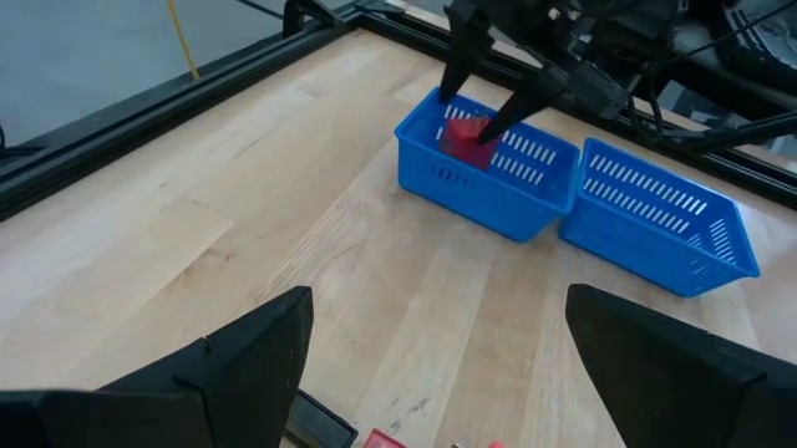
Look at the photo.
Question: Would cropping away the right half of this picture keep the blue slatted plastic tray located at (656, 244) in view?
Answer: no

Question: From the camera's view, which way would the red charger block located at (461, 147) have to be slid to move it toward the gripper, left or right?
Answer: left

